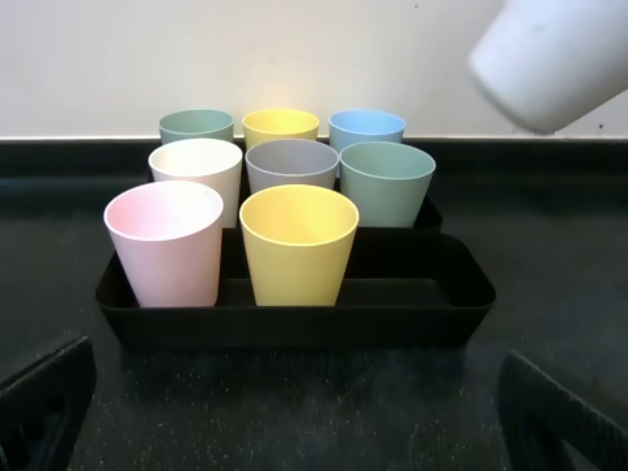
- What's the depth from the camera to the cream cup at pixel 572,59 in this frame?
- About 17.2 cm.
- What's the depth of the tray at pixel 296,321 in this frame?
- About 27.0 cm.
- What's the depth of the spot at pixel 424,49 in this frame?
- About 45.5 cm.
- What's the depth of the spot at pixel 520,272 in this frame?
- About 38.2 cm.
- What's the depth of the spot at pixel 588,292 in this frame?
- About 36.5 cm.
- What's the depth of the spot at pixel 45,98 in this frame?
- About 44.1 cm.
